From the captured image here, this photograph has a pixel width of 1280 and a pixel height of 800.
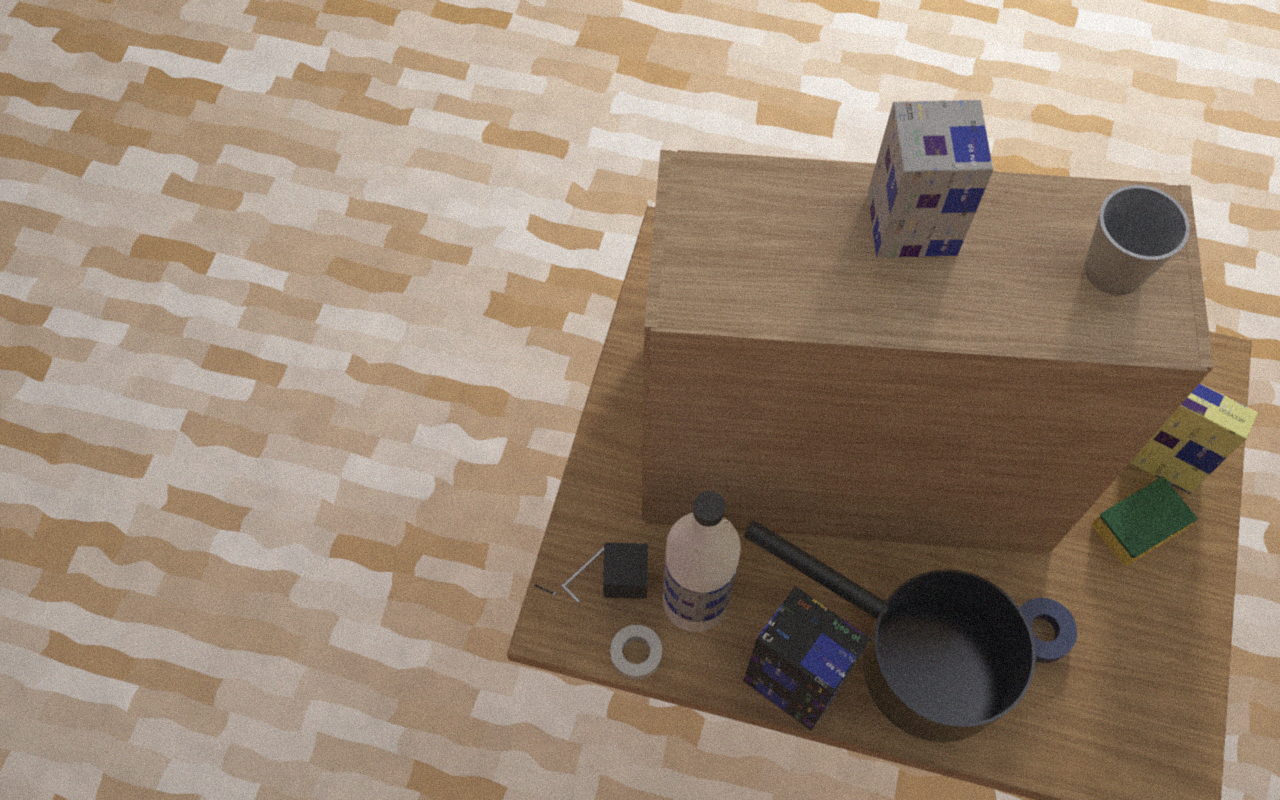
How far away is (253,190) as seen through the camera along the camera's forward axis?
2.524 metres

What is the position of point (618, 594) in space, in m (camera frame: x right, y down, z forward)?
(-0.025, 0.223, 1.486)

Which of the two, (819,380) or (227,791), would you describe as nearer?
(819,380)

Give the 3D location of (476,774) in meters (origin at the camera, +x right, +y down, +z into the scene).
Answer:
(-0.258, 0.590, 2.046)

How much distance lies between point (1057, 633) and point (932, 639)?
0.141 meters

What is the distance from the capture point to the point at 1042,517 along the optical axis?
4.664 feet

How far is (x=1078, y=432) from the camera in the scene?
4.014 feet

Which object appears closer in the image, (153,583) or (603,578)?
(603,578)

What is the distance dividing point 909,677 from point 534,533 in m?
0.908

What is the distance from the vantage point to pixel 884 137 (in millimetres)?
1095

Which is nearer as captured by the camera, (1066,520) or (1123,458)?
(1123,458)

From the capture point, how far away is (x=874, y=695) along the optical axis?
1434mm

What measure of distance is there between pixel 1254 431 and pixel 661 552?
1.332 meters

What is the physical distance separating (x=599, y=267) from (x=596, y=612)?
1081 millimetres

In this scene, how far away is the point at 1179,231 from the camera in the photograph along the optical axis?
3.539 feet

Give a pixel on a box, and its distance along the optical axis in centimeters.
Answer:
[929, 177], 103.6 centimeters

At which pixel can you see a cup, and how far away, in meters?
[1139, 233], 1.124 meters

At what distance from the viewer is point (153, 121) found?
2.595 meters

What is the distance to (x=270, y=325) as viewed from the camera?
2394 millimetres
